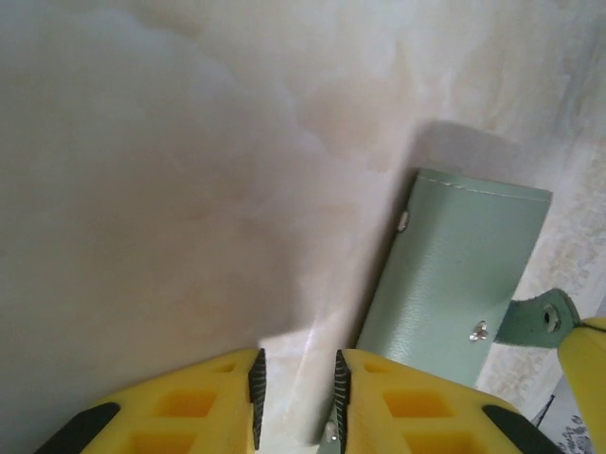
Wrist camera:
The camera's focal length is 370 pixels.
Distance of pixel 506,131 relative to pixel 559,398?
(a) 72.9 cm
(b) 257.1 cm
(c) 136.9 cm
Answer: (a) 72.9 cm
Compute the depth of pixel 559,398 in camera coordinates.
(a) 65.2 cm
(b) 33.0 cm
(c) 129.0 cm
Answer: (a) 65.2 cm
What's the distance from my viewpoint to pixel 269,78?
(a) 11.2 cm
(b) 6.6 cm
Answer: (b) 6.6 cm
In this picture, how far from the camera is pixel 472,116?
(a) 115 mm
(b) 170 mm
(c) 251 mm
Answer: (a) 115 mm
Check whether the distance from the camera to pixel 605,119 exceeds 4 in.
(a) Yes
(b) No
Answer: (a) Yes
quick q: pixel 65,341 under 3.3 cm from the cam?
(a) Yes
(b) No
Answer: (b) No
